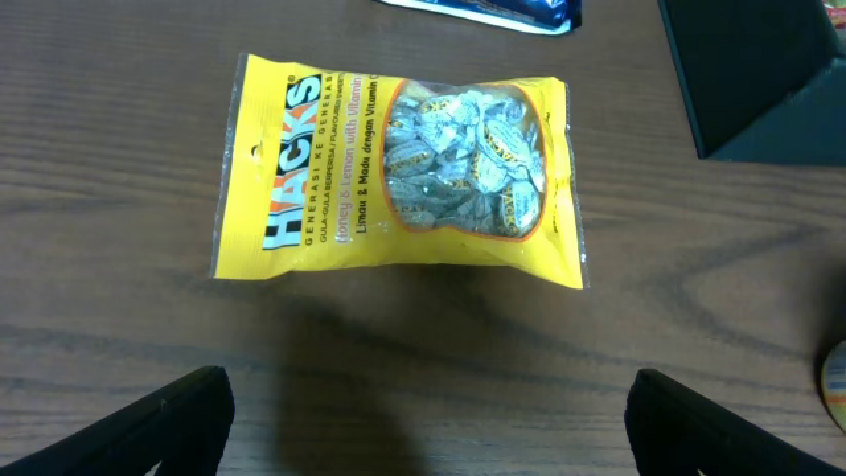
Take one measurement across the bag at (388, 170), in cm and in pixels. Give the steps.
Physical size: about 16.7 cm
Opposite edges: (224, 166), (574, 176)
Size in the image = sqrt((574 - 224)^2 + (176 - 166)^2) = 350 px
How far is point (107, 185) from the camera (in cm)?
20.8
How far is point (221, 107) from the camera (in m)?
0.229
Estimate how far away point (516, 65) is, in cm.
25.7
